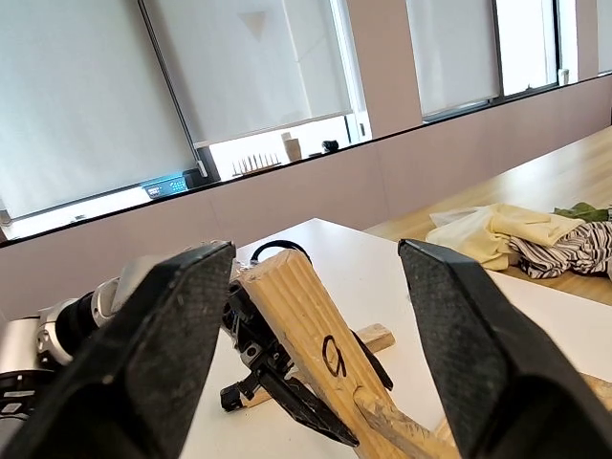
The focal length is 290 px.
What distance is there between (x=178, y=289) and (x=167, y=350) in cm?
1.3

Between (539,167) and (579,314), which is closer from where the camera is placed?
(579,314)

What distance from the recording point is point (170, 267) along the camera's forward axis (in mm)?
73

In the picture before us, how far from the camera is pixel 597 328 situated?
0.335 metres

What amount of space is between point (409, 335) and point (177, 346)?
16.05 inches

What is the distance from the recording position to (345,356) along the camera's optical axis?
19.2cm

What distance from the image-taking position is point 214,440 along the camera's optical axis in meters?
0.340

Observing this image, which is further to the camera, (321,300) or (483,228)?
(483,228)

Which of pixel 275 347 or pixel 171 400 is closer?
pixel 171 400

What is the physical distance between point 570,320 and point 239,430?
42.5 cm

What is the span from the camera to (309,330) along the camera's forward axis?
180 mm

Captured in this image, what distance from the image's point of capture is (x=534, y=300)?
41.5cm

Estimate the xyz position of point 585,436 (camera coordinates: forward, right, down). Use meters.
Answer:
(0.042, 0.041, 0.030)

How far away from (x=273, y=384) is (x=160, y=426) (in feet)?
0.510

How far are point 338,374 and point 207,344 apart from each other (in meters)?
0.126

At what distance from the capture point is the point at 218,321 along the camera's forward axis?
0.290 ft

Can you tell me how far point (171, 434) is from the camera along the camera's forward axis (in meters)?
0.065

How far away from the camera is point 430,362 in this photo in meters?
0.083

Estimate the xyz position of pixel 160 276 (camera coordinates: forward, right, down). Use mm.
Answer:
(70, -37, 9)

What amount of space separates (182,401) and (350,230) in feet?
2.934

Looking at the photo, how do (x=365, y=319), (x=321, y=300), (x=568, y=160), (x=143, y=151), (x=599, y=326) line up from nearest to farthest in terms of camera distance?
(x=321, y=300) < (x=599, y=326) < (x=365, y=319) < (x=568, y=160) < (x=143, y=151)

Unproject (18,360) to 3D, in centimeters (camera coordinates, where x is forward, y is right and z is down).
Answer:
(25.1, -25.8, 10.8)

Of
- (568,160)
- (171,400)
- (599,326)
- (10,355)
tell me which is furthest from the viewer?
(568,160)
